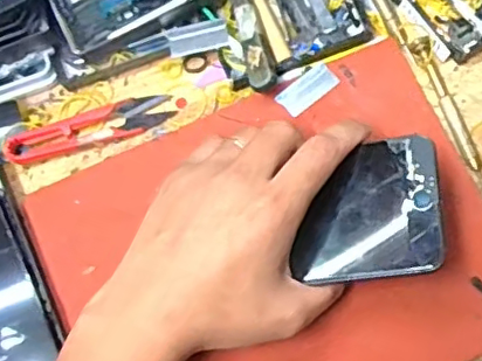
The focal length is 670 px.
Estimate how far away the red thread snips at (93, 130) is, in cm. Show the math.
Endpoints: (4, 156), (184, 101)
True size ≈ 11.9 cm
Apparent size = √((184 − 4)² + (156 − 101)²) = 188 px
Depth = focal length × true size / apparent size = 670 × 11.9 / 188 = 42.4 cm
